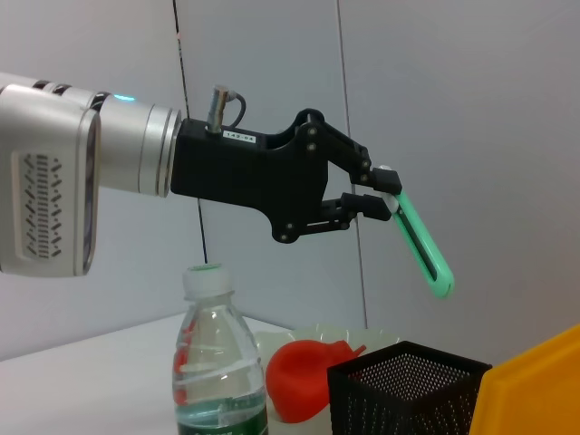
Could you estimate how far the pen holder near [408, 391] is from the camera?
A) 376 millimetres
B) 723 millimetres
A

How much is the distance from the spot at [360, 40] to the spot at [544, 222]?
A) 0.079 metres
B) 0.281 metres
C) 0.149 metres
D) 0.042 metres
B

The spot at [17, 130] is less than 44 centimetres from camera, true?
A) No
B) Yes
B

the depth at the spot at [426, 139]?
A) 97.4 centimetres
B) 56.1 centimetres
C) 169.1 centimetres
B

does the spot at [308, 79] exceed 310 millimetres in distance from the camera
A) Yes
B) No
A

